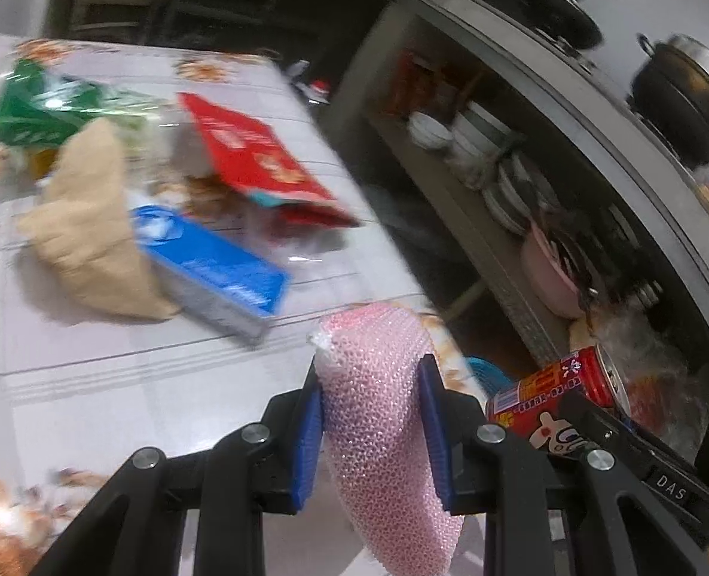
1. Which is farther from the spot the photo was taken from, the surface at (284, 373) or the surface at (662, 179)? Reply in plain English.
Probably the surface at (662, 179).
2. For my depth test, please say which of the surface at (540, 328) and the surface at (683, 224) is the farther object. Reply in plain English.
The more distant is the surface at (540, 328).
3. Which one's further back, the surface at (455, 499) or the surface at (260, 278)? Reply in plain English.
That would be the surface at (260, 278).
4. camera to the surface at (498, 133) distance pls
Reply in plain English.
Approximately 868 mm.
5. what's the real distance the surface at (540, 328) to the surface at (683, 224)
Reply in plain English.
roughly 371 mm
